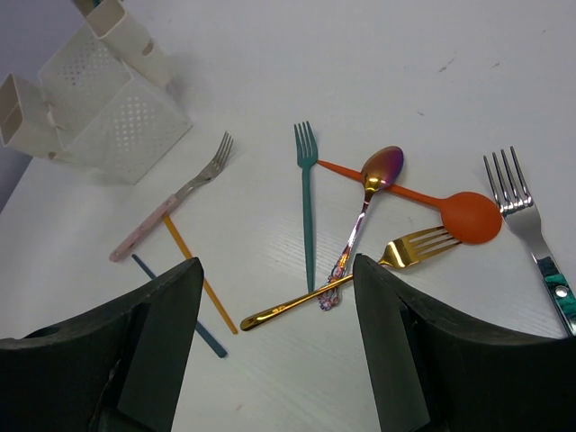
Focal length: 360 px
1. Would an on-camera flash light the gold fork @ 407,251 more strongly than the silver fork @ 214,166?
yes
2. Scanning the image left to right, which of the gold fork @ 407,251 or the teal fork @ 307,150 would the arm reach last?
the gold fork
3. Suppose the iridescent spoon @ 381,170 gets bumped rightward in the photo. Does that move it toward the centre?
no
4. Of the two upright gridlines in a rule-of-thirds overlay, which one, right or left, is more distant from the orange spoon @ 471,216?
left
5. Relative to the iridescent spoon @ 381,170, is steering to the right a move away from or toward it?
toward
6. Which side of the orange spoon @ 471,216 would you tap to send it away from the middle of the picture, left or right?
left
